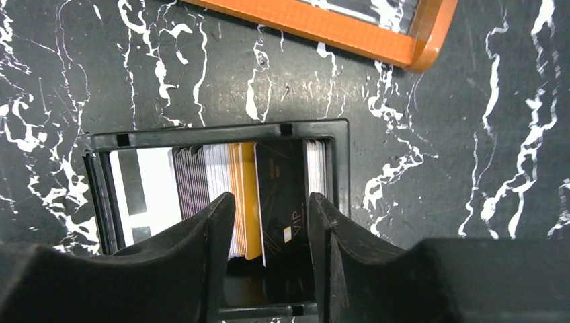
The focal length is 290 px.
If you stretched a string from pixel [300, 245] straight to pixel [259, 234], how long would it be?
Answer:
0.040 metres
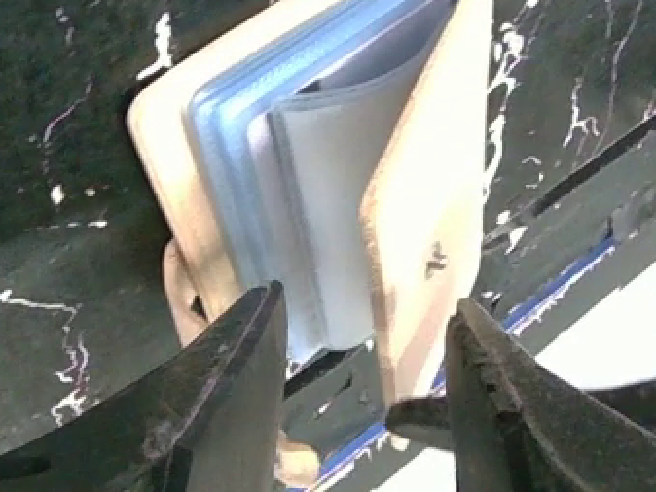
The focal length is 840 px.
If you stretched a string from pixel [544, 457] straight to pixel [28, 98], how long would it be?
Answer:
0.101 metres
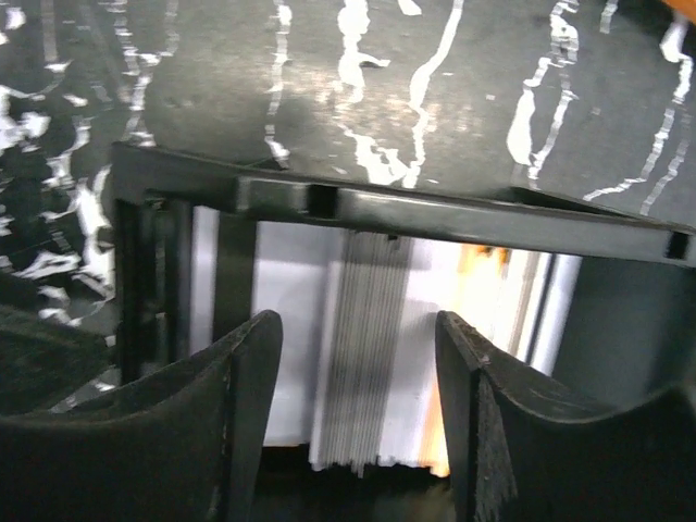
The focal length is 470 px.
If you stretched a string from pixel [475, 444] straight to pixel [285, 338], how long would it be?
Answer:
0.088 metres
